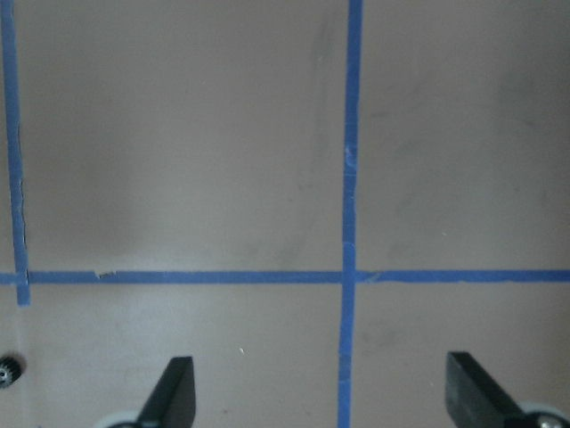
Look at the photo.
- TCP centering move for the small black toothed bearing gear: 22.3 centimetres left, then 7.8 centimetres down
